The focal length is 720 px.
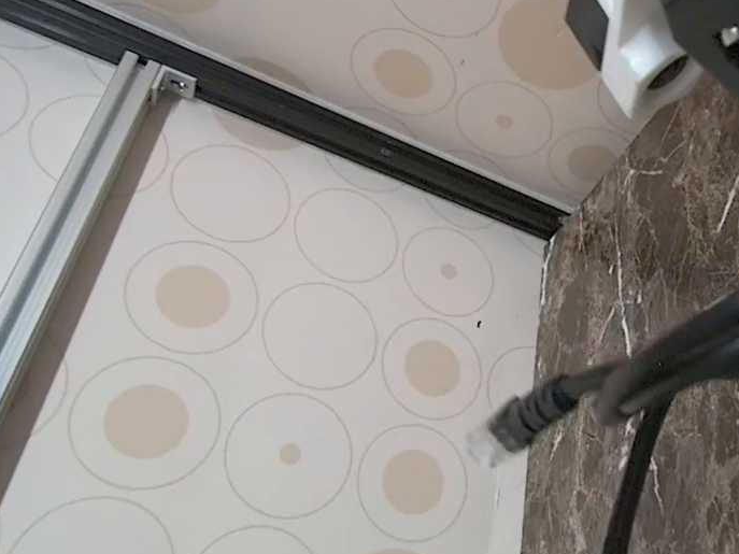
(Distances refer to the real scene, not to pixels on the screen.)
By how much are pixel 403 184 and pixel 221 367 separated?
0.906 feet

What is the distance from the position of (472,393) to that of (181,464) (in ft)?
0.87

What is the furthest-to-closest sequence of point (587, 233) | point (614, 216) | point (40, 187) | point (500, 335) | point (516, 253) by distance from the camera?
point (516, 253), point (500, 335), point (40, 187), point (587, 233), point (614, 216)

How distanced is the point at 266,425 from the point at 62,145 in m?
0.30

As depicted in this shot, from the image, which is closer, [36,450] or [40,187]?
[36,450]

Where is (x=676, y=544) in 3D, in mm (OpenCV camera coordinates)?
(186, 157, 412)

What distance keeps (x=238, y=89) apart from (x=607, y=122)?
37.5cm

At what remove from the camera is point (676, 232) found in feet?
1.70

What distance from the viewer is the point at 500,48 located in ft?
2.32

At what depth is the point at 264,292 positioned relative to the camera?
74.9cm

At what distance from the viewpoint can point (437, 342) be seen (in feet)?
2.53

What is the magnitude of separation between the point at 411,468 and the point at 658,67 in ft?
1.77

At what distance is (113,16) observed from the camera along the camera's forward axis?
805 millimetres

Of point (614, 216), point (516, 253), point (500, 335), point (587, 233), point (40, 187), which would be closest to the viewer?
point (614, 216)

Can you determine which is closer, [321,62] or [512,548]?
[512,548]

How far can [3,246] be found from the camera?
0.71 meters

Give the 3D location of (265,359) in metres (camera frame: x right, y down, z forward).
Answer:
(-0.083, 0.071, 0.719)

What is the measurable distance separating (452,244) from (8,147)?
39.7cm

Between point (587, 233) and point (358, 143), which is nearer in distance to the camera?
point (587, 233)

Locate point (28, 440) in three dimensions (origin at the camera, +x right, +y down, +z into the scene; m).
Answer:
(-0.235, 0.115, 0.645)

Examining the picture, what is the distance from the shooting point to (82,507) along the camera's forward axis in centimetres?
63.3

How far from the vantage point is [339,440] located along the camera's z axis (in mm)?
702

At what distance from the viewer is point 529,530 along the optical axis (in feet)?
2.08
